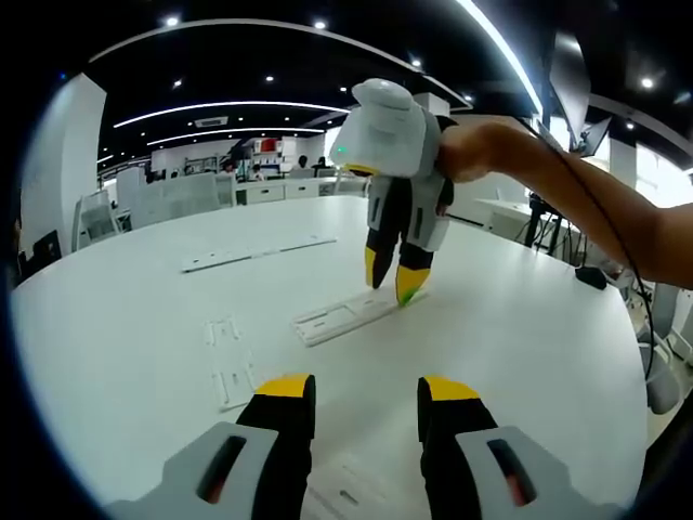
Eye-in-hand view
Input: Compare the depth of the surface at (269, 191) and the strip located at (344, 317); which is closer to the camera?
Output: strip located at (344, 317)
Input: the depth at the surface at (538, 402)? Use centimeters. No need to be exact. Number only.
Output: 12
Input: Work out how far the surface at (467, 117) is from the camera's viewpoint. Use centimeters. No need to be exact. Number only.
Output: 402
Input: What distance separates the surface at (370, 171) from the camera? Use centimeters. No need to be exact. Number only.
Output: 17
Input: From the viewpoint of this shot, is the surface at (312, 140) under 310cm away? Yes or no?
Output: No
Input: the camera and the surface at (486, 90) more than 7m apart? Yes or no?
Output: No
